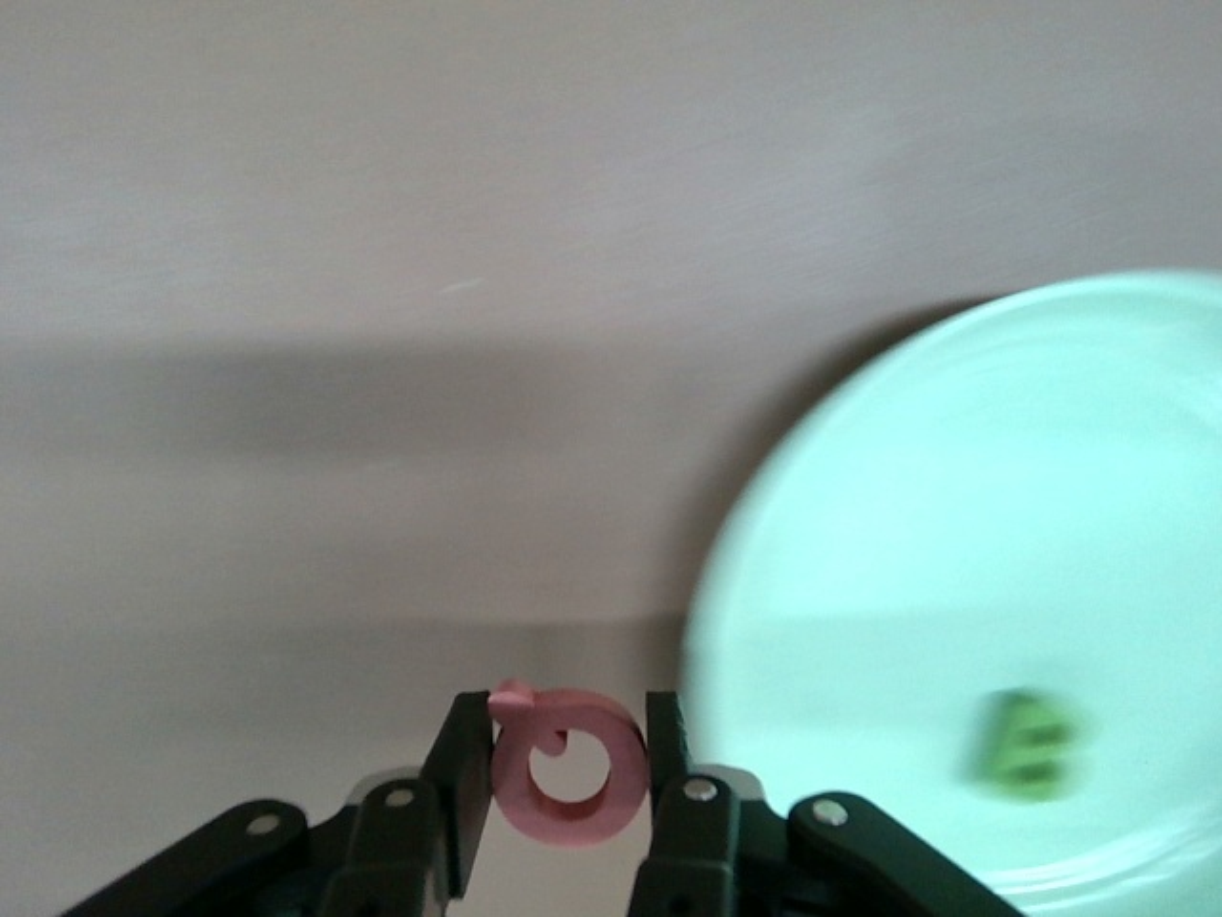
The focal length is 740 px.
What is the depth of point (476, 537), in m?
0.20
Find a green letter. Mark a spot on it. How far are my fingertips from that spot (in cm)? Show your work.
Where the fingertips would meet: at (566, 730), depth: about 16.4 cm
Green letter: at (1028, 744), depth: about 20.8 cm
Ahead = object depth - fingertip depth = 20.8 - 16.4 = 4.4 cm
Right of the fingertips: about 12.8 cm
Down from the fingertips: about 2.0 cm
Straight-line distance = sqrt(ahead^2 + right^2 + down^2) = sqrt(4.4^2 + 12.8^2 + 2.0^2) = 13.7 cm
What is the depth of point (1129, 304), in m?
0.17
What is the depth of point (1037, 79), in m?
0.18
